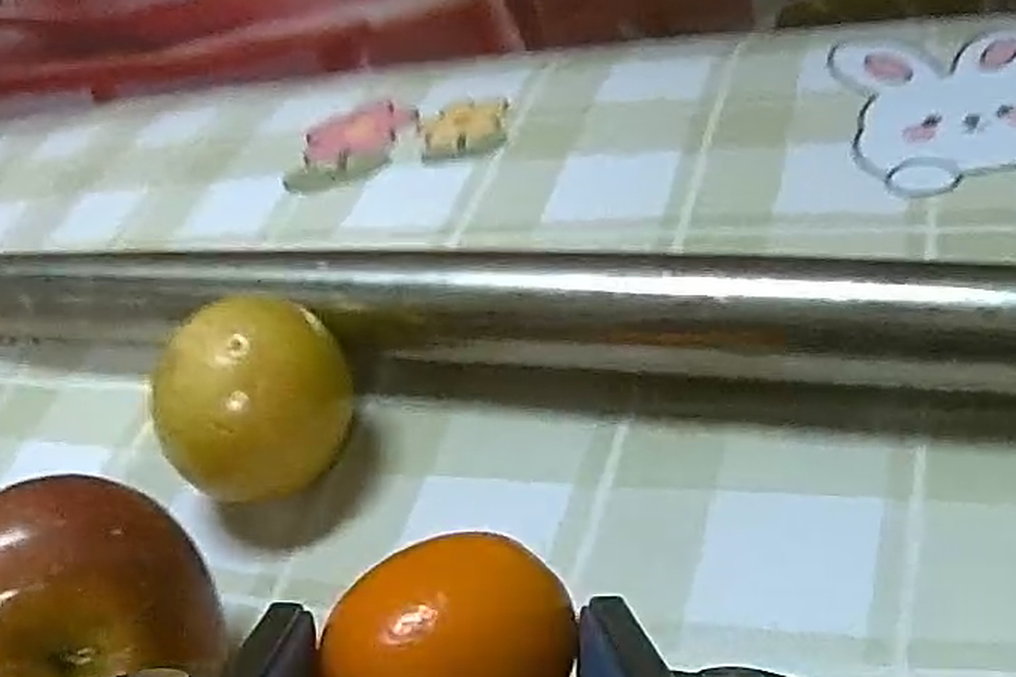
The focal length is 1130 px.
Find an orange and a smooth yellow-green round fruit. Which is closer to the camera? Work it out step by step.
Orange: pixel (442, 661), depth ≈ 13.9 cm
Smooth yellow-green round fruit: pixel (252, 396), depth ≈ 24.7 cm
Comparison: 13.9 < 24.7
Answer: orange
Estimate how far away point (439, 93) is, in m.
0.398
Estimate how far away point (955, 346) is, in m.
0.208
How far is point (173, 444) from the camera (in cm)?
25.5
